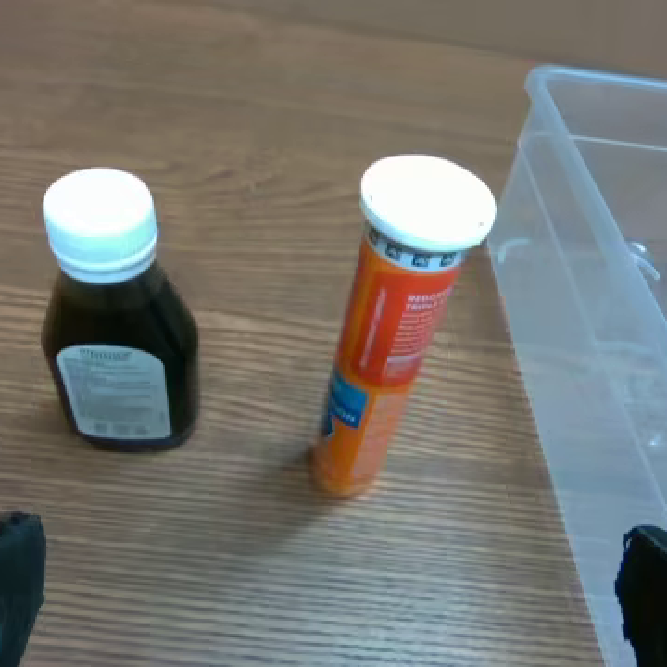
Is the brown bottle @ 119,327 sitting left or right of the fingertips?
Easy: left.
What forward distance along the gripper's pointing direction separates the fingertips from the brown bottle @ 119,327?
9.7 centimetres ahead.
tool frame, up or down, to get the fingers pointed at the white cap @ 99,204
Move the gripper up.
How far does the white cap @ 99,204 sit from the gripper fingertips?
It's 11.8 centimetres.
